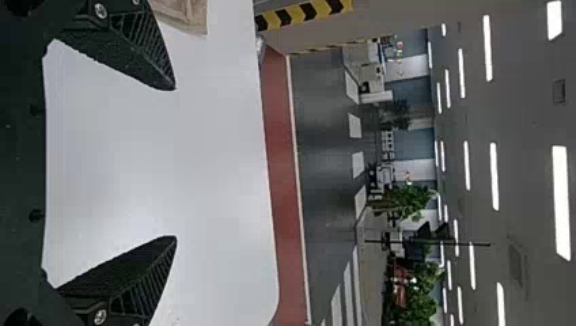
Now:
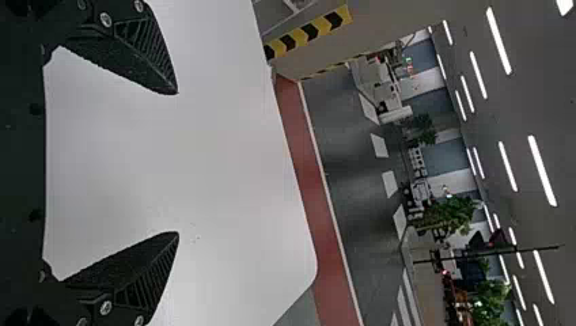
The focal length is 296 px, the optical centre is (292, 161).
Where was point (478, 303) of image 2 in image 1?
[413, 280]
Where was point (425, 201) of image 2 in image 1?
[387, 185]
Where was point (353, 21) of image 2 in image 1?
[354, 10]
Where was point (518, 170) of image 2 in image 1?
[474, 172]
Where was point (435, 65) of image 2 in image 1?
[424, 53]
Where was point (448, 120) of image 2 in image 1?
[424, 109]
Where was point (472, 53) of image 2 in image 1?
[460, 51]
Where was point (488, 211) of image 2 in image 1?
[440, 201]
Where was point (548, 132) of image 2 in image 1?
[510, 143]
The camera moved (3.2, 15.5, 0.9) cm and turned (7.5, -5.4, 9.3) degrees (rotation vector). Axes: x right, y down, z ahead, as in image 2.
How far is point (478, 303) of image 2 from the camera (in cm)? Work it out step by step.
In image 1: (413, 280)
Lens distortion: small
Without the rotation = (413, 280) rotated by (-7.5, 5.4, -9.3) degrees = (479, 308)
Disparity in y = 308 - 303 = 5 px, too small to triangulate
Depth ≈ 1041.5 cm
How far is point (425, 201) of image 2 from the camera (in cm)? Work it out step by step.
In image 1: (387, 185)
Lens distortion: small
Without the rotation = (387, 185) rotated by (-7.5, 5.4, -9.3) degrees = (427, 207)
Disparity in y = 207 - 201 = 6 px, too small to triangulate
Depth ≈ 861.3 cm
